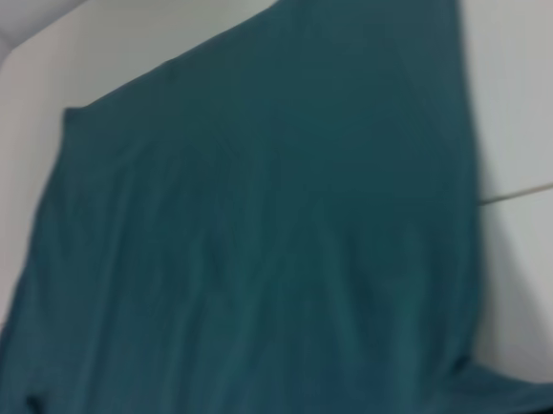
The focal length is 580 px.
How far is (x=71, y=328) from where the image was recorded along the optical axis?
1.795ft

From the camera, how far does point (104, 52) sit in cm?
82.7

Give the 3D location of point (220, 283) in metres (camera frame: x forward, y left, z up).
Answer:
(0.460, 0.045, -0.061)

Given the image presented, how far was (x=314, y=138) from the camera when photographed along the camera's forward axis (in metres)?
0.478

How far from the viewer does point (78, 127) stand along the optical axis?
74.1 cm

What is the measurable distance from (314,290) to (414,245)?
0.076 meters

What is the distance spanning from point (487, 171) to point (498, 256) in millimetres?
61

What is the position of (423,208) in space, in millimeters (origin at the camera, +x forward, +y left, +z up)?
(383, -97, -1)

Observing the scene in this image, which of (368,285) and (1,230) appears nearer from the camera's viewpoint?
(368,285)

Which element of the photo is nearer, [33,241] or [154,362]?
[154,362]

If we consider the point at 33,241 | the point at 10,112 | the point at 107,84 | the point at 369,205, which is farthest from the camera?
the point at 10,112

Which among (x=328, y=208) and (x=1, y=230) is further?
(x=1, y=230)

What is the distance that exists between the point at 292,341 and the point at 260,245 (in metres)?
0.091

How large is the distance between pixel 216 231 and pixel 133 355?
12.2 cm

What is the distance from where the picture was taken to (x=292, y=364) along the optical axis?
38.2 cm

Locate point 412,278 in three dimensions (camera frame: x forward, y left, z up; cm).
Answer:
(36.2, -8.5, -4.4)

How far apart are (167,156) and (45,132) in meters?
0.305

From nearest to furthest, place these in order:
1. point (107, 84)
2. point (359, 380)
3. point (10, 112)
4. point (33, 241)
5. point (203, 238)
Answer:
point (359, 380)
point (203, 238)
point (33, 241)
point (107, 84)
point (10, 112)

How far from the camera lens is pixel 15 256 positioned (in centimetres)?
68.5

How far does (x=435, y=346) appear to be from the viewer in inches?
13.02

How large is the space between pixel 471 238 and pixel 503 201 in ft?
0.099

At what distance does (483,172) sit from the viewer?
1.218 ft

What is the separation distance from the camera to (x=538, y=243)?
32.9 cm
